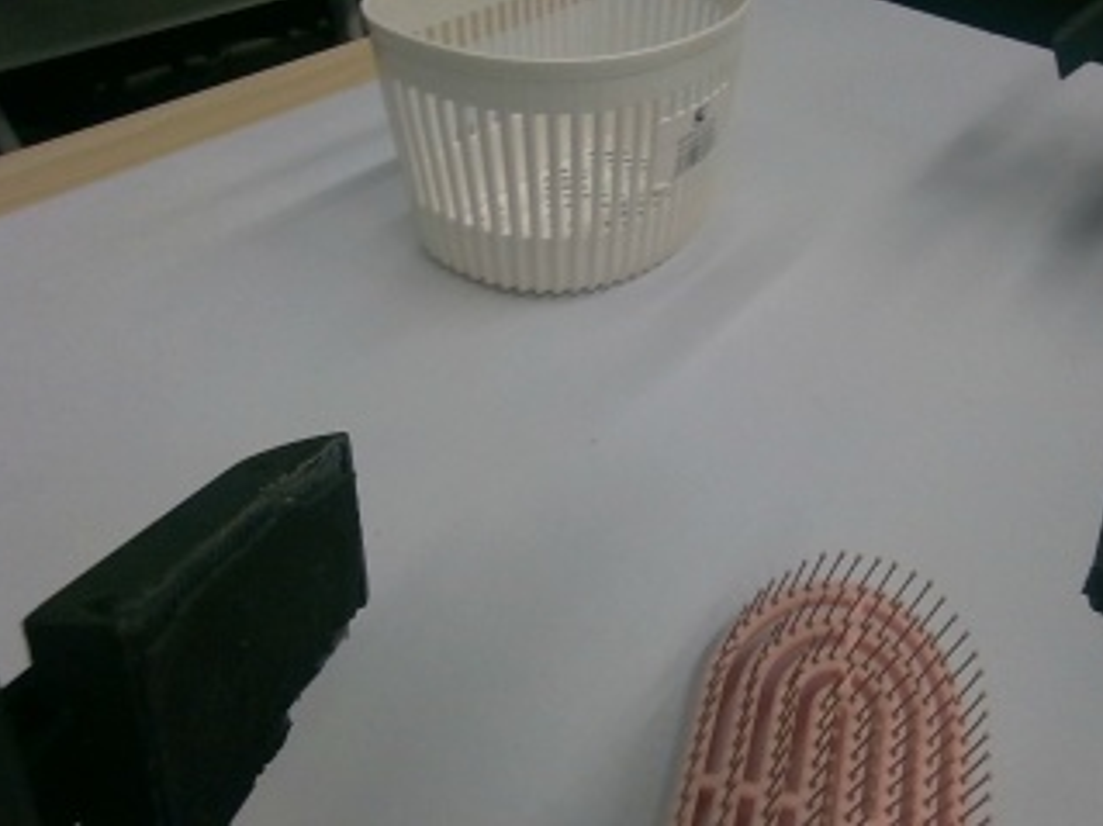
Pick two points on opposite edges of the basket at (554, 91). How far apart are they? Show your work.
True size ≈ 12.3 cm
Edges: (399, 145), (714, 145)
Size in the image = 714 - 399 = 315 px
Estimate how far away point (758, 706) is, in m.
0.19
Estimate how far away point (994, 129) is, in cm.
46.9
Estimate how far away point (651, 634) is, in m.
0.22
